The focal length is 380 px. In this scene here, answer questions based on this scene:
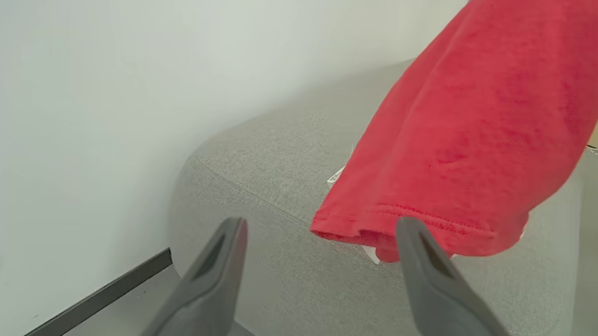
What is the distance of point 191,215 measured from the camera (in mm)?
562

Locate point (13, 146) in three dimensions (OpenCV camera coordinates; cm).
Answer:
(-33.8, -2.6, 46.6)

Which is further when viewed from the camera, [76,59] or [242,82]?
[242,82]

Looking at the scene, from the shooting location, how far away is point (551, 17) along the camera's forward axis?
187 mm

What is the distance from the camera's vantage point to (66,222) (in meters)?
0.575

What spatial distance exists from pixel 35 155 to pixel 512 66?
53.6cm

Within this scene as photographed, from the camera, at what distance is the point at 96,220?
618 millimetres

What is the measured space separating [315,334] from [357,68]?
2.732 feet

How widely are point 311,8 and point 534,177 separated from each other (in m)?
0.705

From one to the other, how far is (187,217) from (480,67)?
0.466m

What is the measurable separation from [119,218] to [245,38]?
382mm

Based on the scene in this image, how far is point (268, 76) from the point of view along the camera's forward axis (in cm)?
79.7

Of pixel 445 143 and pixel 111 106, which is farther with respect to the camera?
pixel 111 106

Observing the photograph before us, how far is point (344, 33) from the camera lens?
3.155ft

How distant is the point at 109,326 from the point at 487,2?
73.7 cm

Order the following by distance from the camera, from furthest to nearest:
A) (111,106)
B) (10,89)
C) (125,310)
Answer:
(125,310) > (111,106) > (10,89)

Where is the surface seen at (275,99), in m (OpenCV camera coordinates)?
(-0.051, -0.154, 0.859)

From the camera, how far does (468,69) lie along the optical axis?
0.207m

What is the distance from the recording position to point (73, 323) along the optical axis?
0.658m

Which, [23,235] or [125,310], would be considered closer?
[23,235]

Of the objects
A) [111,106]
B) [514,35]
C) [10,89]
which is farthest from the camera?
[111,106]

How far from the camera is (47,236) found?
0.559m

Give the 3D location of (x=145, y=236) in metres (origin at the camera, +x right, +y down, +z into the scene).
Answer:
(-0.285, 0.129, 0.727)
